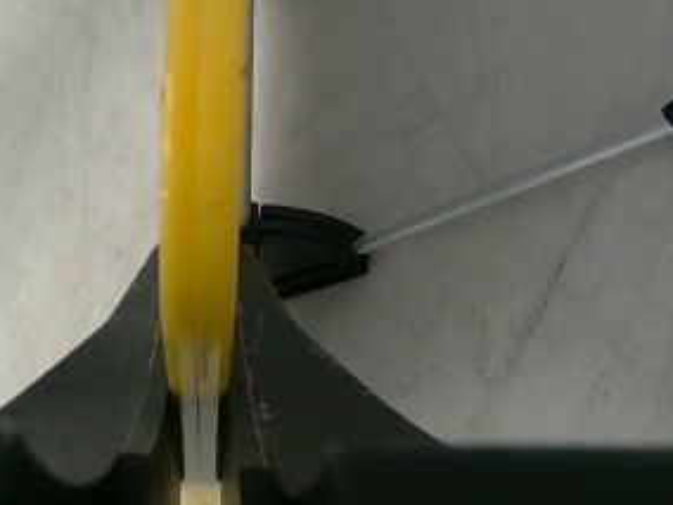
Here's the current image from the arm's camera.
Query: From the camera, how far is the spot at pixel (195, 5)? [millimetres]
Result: 76 millimetres
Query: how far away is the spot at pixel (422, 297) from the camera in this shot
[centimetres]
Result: 24.5 centimetres
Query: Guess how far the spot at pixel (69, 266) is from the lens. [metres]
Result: 0.387 metres
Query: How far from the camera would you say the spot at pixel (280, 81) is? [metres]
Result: 0.318 metres
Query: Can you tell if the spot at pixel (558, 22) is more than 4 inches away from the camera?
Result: yep
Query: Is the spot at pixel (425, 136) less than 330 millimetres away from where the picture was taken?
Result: yep
